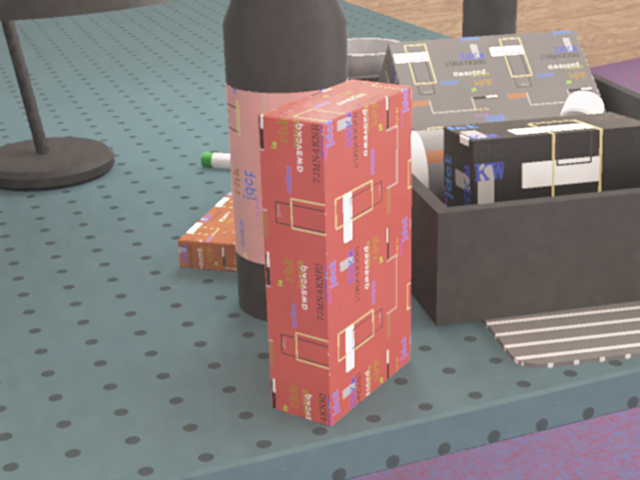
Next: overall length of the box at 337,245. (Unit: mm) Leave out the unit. 178
